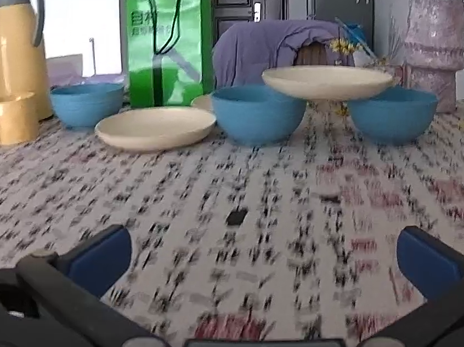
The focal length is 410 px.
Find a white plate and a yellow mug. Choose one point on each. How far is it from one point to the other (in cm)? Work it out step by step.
White plate: pixel (287, 85), depth ~ 53.9 cm
Yellow mug: pixel (6, 121), depth ~ 59.1 cm
Offset across the image ~ 46.8 cm
Depth offset = 59.1 - 53.9 = 5.2 cm
Straight-line distance = sqrt(offset across the image**2 + depth offset**2) = sqrt(46.8**2 + 5.2**2) = 47.1 cm
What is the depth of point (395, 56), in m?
2.524
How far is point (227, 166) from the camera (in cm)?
51.3
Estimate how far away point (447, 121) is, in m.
0.729
